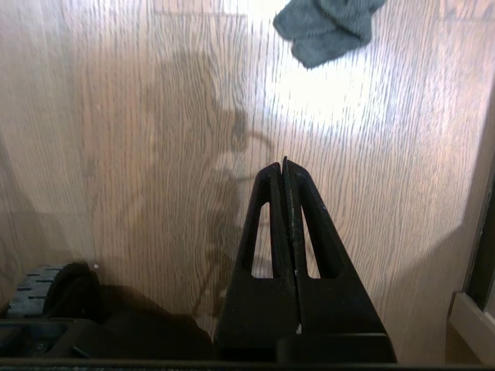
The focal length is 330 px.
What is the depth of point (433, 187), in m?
0.501
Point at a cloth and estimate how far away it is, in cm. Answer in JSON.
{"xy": [324, 26], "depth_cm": 42.9}
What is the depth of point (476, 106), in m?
0.466
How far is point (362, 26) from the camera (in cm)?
40.9
